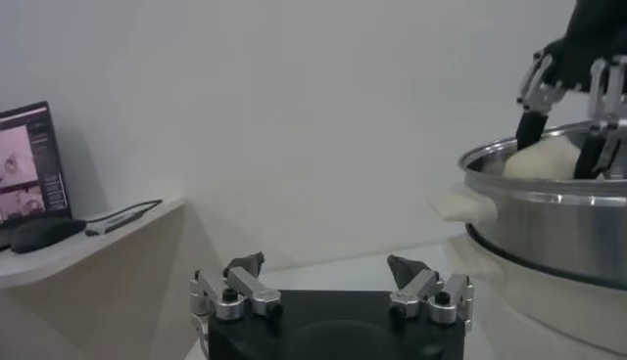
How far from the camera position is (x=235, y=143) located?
2.266 feet

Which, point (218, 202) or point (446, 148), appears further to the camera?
point (218, 202)

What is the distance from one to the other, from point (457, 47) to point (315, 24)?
0.888 feet

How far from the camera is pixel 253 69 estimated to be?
657mm

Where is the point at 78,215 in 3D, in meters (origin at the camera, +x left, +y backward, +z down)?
(0.572, -0.773, 0.083)

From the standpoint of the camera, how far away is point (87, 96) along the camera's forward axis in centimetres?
71.6

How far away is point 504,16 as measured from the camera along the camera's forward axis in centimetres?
57.7

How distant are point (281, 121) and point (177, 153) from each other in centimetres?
24.6

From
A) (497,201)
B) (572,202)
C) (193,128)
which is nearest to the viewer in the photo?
(572,202)

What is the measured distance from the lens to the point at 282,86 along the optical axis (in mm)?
656

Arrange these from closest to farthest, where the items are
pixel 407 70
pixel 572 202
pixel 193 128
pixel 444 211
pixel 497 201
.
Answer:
pixel 572 202, pixel 497 201, pixel 444 211, pixel 407 70, pixel 193 128

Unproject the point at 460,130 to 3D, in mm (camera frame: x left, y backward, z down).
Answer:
(-285, -626, -99)

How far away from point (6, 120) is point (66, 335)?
22.53 inches

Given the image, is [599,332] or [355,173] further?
[355,173]

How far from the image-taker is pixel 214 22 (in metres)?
0.649

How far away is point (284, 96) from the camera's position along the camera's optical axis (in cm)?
65.9

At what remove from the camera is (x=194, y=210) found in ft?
2.405

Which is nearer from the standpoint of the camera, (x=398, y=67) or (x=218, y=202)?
(x=398, y=67)

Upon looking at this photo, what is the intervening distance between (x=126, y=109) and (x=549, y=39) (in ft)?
2.801

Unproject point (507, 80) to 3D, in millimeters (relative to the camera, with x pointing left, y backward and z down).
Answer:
(-360, -597, -188)

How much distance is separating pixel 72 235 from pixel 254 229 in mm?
330

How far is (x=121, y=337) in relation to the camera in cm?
83.2

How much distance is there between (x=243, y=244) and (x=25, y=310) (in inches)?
26.06
